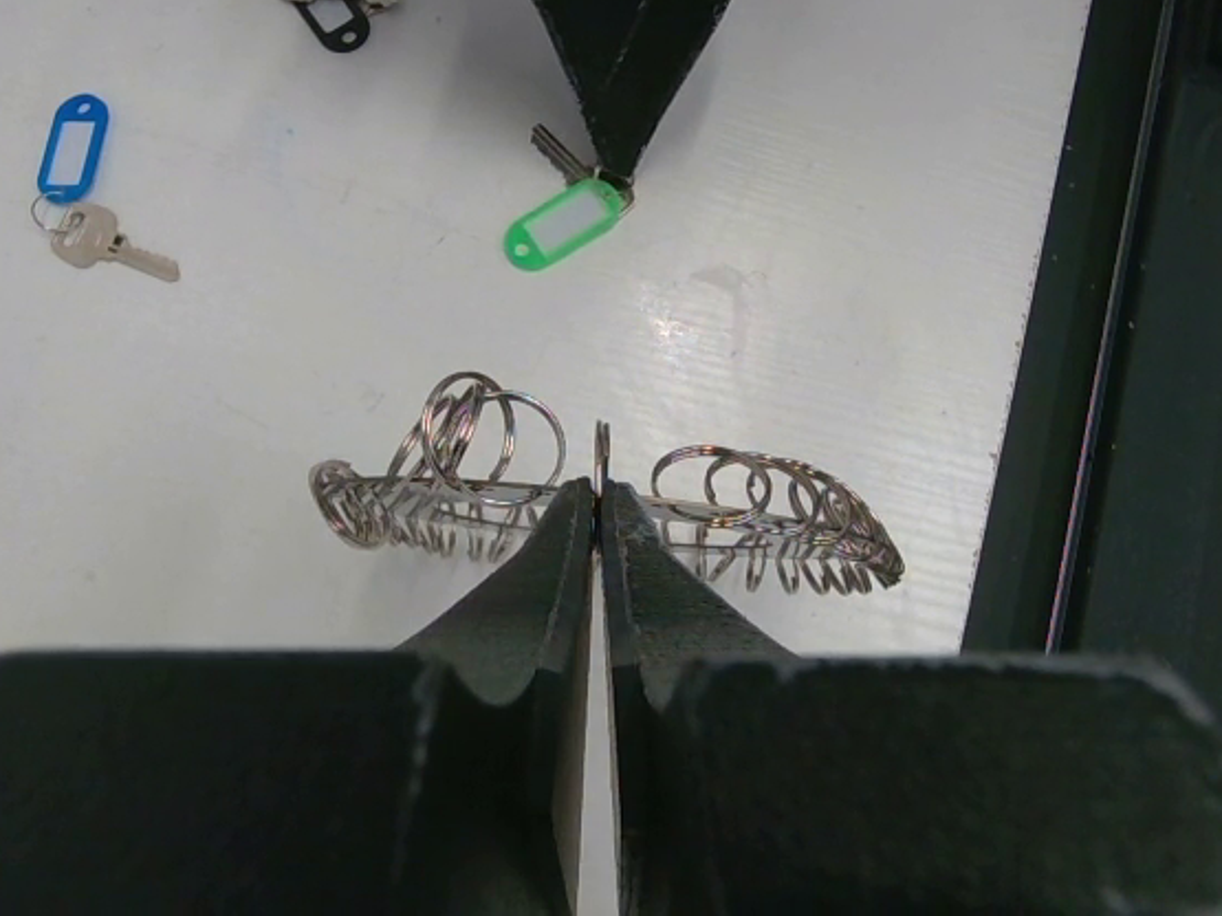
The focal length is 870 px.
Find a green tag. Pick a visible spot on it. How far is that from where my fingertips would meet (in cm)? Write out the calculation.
Where the fingertips would meet: at (596, 500), depth ≈ 14.9 cm
Green tag: at (580, 216), depth ≈ 33.6 cm
Forward = object depth − fingertip depth = 33.6 − 14.9 = 18.7 cm
Right of the fingertips ≈ -0.8 cm
Down from the fingertips ≈ -8.9 cm
Straight-line distance = √(forward² + right² + down²) = √(18.7² + (-0.8)² + (-8.9)²) = 20.7 cm
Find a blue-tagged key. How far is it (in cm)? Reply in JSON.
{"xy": [80, 122], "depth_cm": 34.6}
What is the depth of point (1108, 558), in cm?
30.6
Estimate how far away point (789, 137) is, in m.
0.344
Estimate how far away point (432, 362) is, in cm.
32.4
